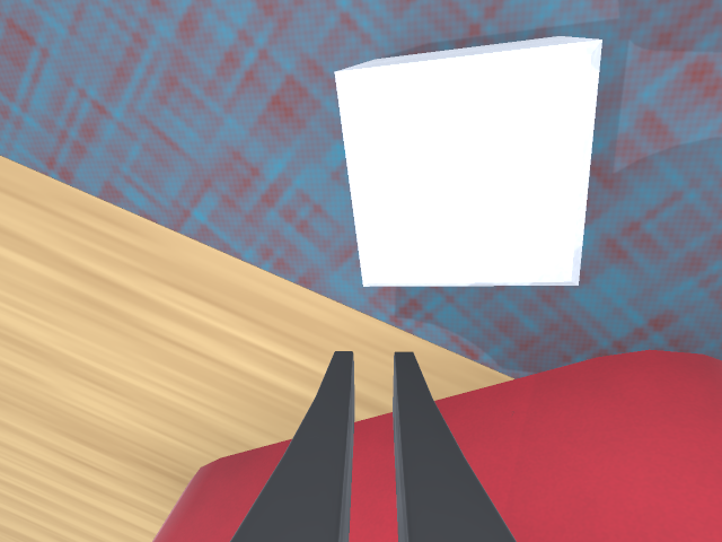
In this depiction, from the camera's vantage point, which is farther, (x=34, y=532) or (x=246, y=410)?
(x=34, y=532)

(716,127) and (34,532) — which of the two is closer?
(716,127)

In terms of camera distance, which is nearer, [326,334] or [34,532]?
[326,334]

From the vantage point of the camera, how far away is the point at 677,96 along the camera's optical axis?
0.292 feet

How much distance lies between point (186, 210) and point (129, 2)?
48 mm

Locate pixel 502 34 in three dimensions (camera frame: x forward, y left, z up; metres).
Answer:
(0.090, -0.028, 0.046)

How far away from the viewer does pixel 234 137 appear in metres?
0.11

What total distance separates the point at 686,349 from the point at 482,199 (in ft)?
0.26

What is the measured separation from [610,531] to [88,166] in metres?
0.14

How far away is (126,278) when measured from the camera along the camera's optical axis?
5.46 inches

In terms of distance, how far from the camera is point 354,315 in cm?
12.7

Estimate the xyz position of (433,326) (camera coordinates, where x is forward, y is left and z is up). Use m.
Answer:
(0.124, -0.019, -0.015)

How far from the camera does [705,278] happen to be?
0.339 ft

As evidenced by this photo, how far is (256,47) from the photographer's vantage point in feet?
0.33

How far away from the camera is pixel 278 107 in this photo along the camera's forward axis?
0.348 feet

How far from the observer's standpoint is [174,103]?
111mm

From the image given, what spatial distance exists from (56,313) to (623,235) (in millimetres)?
167
